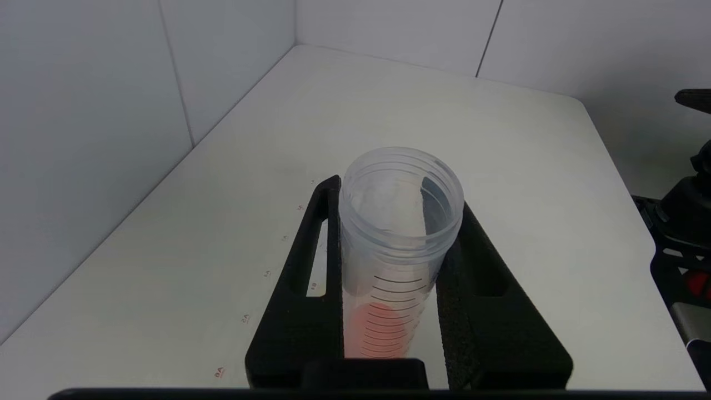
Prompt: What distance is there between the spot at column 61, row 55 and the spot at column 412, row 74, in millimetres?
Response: 579mm

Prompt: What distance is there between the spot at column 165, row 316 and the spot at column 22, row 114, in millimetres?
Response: 191mm

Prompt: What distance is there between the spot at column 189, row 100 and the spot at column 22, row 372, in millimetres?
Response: 314mm

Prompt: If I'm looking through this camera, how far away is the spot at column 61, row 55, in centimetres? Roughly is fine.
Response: 28cm

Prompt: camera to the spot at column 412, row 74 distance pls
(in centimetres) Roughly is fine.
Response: 72cm

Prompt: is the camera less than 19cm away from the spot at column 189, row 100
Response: No

